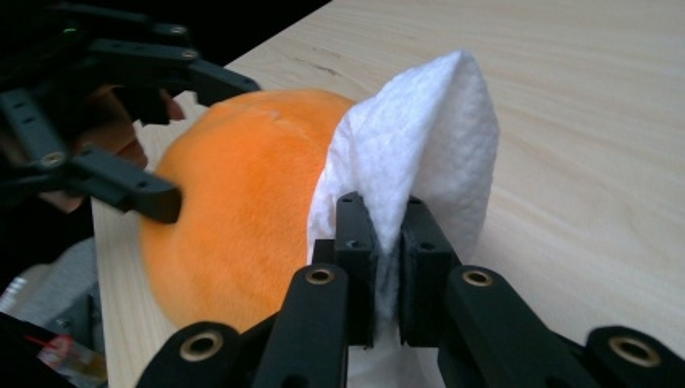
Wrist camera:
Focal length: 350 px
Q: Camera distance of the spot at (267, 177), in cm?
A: 12.3
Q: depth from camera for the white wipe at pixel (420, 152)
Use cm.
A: 8.1
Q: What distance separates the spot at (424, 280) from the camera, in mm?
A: 74
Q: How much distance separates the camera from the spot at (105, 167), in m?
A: 0.130
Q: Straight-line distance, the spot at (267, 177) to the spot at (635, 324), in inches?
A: 5.7
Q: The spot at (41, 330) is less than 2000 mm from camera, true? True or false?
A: True
